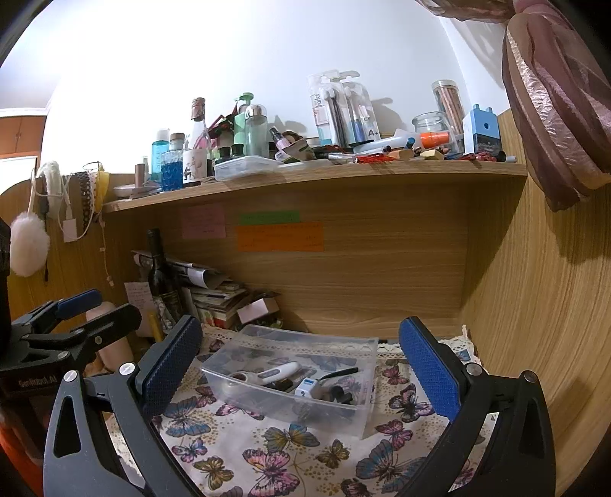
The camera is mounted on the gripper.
How far off is pixel column 305, row 418 from whoever took this picture? A rough figure will do. Spell it out.
twenty-seven centimetres
what's the real distance the shelf located at column 344, row 172 to the butterfly-print cloth located at column 267, row 451
A rough figure will do. Spell it out.
thirty-seven centimetres
The shelf located at column 344, row 172: more than 50 centimetres from the lens or not? Reply YES or NO.
NO
Okay, how far behind the butterfly-print cloth located at column 267, row 451 does pixel column 356, row 200 sit? A rough figure will do. Spell it out.
twenty-two centimetres
So how far away from us is the dark wine bottle located at column 162, row 283 in this picture? A rough figure will do. Spell it out.
forty-two centimetres
Say the depth of pixel column 280, row 362. A rough figure will do. Spell it out.
forty-four centimetres
Can you tell how far pixel column 310, row 51 is from the camera? A rough figure will do. Spell it out.
forty-one centimetres
